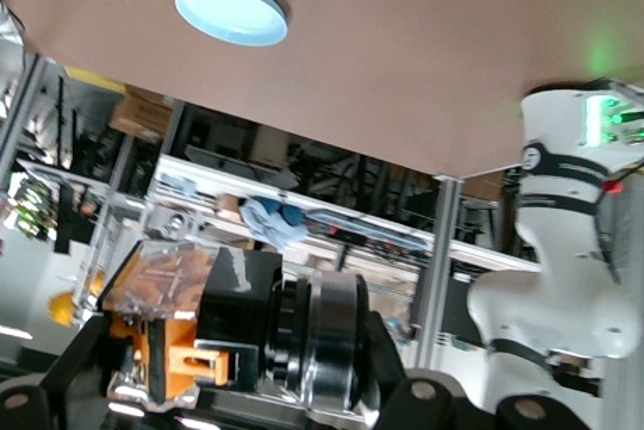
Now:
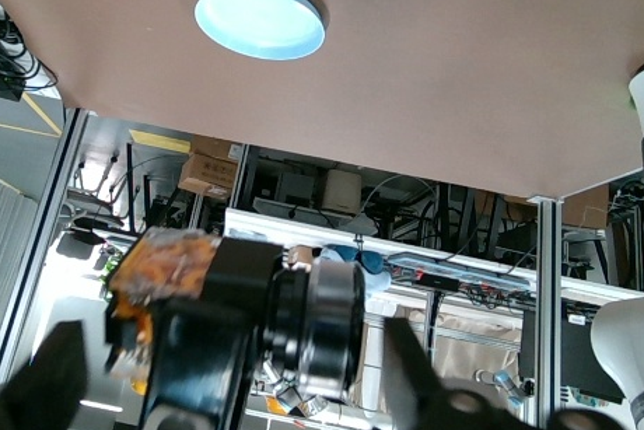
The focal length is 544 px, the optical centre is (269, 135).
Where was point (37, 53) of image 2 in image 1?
[10, 6]
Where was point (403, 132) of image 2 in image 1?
[339, 112]
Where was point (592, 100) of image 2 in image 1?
[493, 108]
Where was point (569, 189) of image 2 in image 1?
[468, 172]
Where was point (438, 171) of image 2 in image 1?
[364, 146]
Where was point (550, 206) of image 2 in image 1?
[452, 184]
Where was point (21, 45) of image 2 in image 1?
out of view
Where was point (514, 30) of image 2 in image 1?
[440, 50]
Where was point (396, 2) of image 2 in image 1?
[350, 16]
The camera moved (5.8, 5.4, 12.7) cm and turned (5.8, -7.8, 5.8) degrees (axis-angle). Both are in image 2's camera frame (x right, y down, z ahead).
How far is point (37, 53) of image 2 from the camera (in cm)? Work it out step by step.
Match in image 1: (10, 6)
Lens distortion: small
With the camera's turn undone = (10, 6) rotated by (-5.8, 7.8, -5.8) degrees = (91, 89)
Shift in x = 91 - 37 = 54 px
Pixels from centre = 91 - 269 = -178 px
Depth = (focal length × move right - pixels from centre × move ahead) / shift = (544 × 5.8 - (-178) × 12.7) / 54 = (3155.2 - (-2260.6)) / 54 = 5415.8 / 54 = 100.3 cm
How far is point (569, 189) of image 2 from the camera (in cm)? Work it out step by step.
Match in image 1: (468, 172)
Lens distortion: small
With the camera's turn undone = (468, 172) rotated by (-5.8, 7.8, -5.8) degrees = (566, 206)
Shift in y = 206 - 189 = 17 px
Pixels from centre = 206 - 135 = 71 px
Depth = (focal length × move down - pixels from centre × move ahead) / shift = (544 × 5.4 - 71 × 12.7) / 17 = (2937.6 - 901.7) / 17 = 2035.9 / 17 = 119.8 cm
